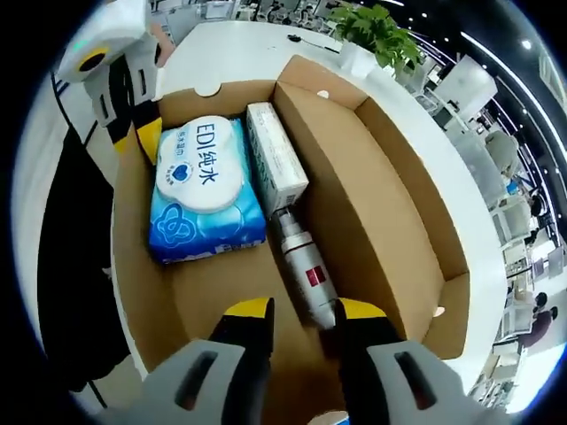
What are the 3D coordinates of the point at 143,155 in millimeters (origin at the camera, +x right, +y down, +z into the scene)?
(-151, -60, 128)

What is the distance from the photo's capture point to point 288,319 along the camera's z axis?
0.161 meters

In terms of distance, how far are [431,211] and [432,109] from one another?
2674mm

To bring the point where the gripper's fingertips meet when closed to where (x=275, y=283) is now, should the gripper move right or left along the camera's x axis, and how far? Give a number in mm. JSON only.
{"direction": "left", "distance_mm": 33}

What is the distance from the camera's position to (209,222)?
0.416ft

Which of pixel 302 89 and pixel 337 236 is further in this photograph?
pixel 302 89

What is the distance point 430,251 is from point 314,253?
0.497 ft

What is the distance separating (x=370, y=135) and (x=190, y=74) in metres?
0.399

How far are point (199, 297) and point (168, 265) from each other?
0.044m

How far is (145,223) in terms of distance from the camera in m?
0.118

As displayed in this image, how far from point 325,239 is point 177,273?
0.143 meters

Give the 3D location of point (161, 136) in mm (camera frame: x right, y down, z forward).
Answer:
(-138, -82, 139)

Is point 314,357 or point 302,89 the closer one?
point 314,357

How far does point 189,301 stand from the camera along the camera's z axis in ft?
0.456

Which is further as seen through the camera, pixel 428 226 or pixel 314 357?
pixel 428 226

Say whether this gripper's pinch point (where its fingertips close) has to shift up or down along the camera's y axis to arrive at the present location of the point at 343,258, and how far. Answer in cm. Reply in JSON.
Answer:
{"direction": "up", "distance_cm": 2.3}

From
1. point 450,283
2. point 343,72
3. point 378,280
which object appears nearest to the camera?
point 378,280

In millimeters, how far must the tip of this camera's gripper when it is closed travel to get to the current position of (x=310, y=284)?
25

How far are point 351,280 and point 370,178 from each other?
0.094 meters

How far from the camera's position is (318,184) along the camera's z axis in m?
0.150

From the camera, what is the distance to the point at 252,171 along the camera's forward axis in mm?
193

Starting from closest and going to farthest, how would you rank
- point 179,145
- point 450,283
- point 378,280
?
point 378,280 → point 179,145 → point 450,283

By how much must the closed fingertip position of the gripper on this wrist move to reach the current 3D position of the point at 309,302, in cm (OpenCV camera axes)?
(-0.1, 1.8, 2.1)

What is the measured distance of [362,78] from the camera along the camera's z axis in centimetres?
55.6

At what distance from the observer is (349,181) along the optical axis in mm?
135

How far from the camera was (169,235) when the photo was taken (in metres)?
0.114

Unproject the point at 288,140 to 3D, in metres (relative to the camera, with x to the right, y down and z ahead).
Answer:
(-0.009, -0.072, 0.164)
